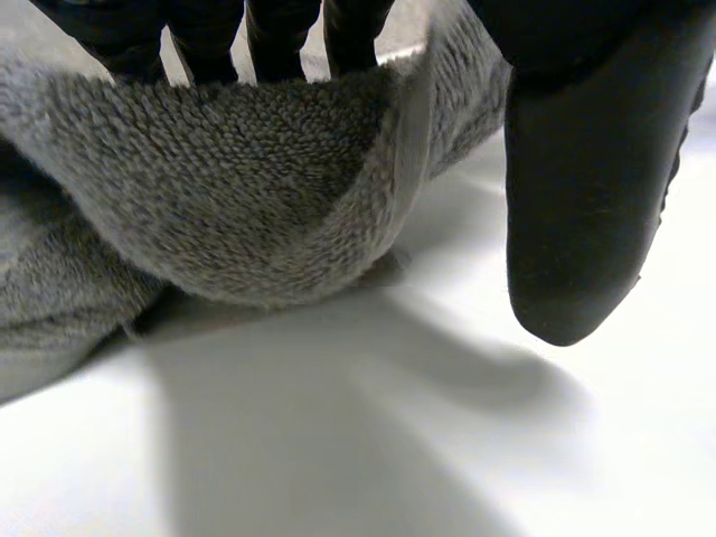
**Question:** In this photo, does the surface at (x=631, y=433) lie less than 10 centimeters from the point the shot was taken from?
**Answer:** no

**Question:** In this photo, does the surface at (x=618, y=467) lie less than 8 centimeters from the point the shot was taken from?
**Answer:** no

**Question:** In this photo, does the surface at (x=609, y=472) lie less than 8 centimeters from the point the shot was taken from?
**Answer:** no

